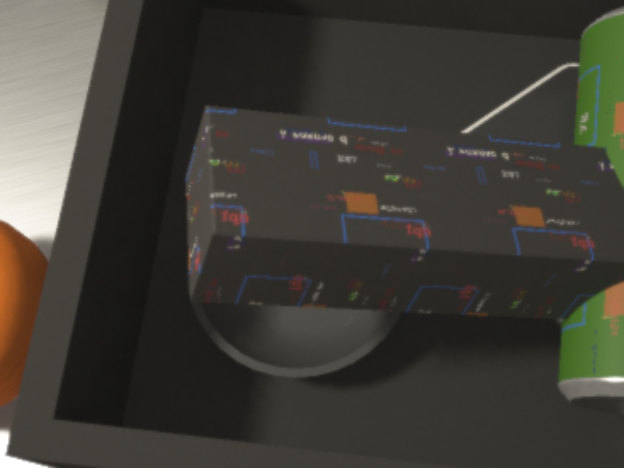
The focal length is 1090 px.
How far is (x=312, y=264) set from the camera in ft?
1.022

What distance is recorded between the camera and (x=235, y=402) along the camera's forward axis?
0.400 meters

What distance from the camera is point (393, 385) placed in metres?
0.395

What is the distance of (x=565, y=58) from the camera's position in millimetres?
425

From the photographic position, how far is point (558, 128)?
1.340 feet
